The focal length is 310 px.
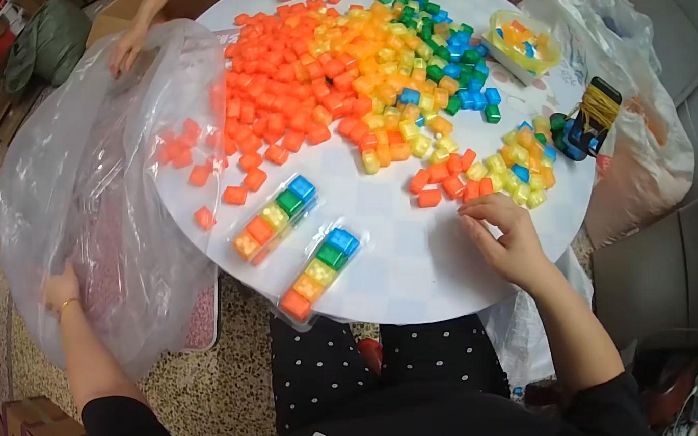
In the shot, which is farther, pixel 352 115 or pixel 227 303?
pixel 227 303

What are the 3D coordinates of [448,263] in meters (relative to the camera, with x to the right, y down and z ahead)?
(0.122, 0.054, 0.366)

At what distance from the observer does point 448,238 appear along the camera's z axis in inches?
14.72

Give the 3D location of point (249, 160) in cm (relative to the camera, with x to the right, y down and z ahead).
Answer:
(-13.2, -7.7, 39.9)

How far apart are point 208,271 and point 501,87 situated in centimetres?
57.3

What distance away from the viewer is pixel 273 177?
0.400 meters

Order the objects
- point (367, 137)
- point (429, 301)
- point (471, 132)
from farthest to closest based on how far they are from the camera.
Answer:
point (471, 132) > point (367, 137) > point (429, 301)

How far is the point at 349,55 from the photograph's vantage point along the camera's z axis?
415mm

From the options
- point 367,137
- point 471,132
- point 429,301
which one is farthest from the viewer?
point 471,132

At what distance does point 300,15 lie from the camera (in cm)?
47.9

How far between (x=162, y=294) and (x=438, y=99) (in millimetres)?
493

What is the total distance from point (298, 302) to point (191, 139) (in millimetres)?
287

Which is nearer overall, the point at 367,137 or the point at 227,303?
the point at 367,137

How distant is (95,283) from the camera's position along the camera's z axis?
0.438 metres

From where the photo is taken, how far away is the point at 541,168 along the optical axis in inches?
15.71

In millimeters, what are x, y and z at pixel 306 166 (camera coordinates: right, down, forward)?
(-56, -68, 407)

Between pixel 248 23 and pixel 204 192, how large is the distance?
1.182 feet

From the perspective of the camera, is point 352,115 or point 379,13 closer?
point 352,115

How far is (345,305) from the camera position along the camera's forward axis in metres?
0.350

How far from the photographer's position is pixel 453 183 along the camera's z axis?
0.390 m

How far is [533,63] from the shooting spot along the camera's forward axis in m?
0.431

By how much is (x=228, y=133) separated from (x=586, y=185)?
576mm

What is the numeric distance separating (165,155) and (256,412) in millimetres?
828
